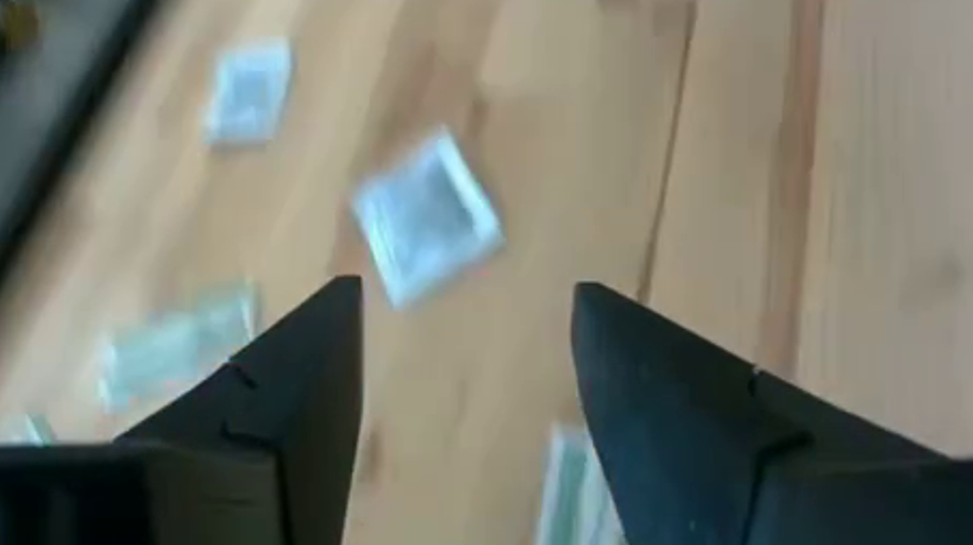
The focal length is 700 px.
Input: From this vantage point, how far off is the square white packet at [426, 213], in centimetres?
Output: Around 28.2 cm.
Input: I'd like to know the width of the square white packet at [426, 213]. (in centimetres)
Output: Around 5.2 cm.
